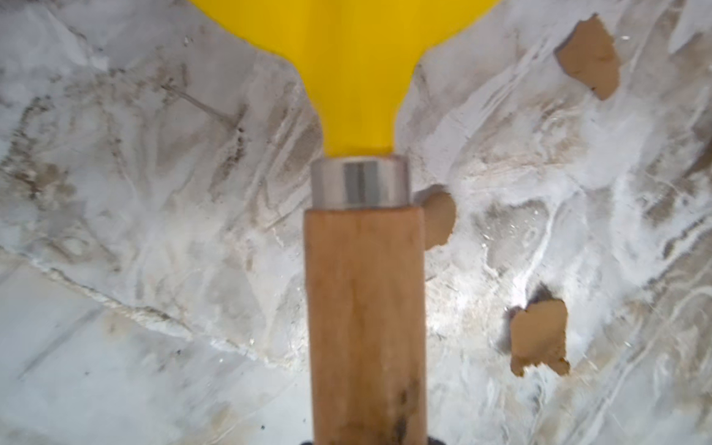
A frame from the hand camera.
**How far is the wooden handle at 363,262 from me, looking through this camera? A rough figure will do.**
7 centimetres

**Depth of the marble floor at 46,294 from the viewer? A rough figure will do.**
20 centimetres

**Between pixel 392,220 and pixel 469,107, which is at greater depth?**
pixel 469,107

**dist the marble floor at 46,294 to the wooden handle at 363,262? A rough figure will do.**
19 centimetres

